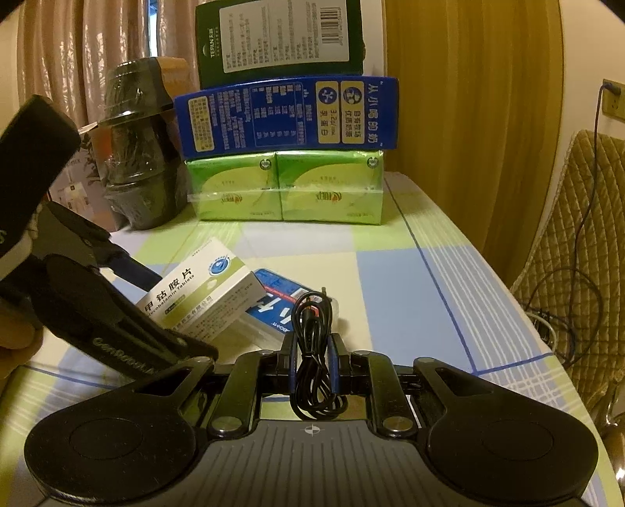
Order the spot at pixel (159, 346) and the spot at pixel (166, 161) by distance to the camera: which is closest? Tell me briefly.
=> Should be the spot at pixel (159, 346).
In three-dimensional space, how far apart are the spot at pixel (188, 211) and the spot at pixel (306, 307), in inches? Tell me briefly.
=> Just about 14.5 inches.
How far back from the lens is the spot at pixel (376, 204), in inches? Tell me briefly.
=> It's about 13.7 inches away.
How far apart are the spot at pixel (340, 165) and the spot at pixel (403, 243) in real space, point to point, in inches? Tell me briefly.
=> My estimate is 4.7 inches.
